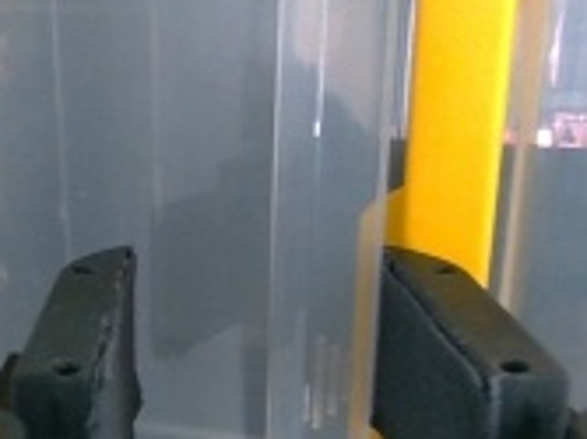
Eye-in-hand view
[request] Pixel (75, 208) closer than pixel (430, 310)? Return JSON.
[reply] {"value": false}
[request] How far away does pixel (374, 272) sit from the point where this was shot (metres)? Return JSON.
[reply] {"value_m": 0.087}
[request] How far apart, point to point, are pixel (430, 310) and pixel (514, 359) (metres)? Return JSON.
[reply] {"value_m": 0.011}
[request] Tell me how far into the scene pixel (514, 359) sits, measured from the camera. Measure in metres. Return JSON.
[reply] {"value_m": 0.073}
[request] Checking: how far is pixel (423, 201) from pixel (483, 296) (metres)? Return JSON.
[reply] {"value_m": 0.013}
[request] Let me know the depth of pixel (483, 296). Measure in metres. Return JSON.
[reply] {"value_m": 0.084}
[request] depth from camera for pixel (413, 367)
Measure in metres. Return JSON.
[reply] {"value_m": 0.083}
[request] Based on this photo, what's the distance between pixel (75, 208) and pixel (374, 272) (metres)? Return JSON.
[reply] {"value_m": 0.048}
